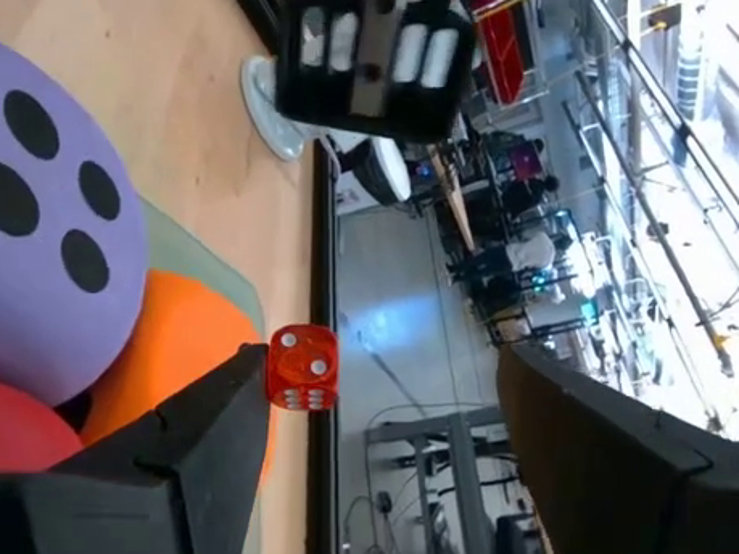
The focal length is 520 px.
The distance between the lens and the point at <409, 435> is 2.69m.
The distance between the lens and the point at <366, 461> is 2.57m.
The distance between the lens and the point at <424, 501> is 2.64m.
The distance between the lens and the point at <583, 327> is 4.66m.
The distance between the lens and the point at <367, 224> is 3.72m.
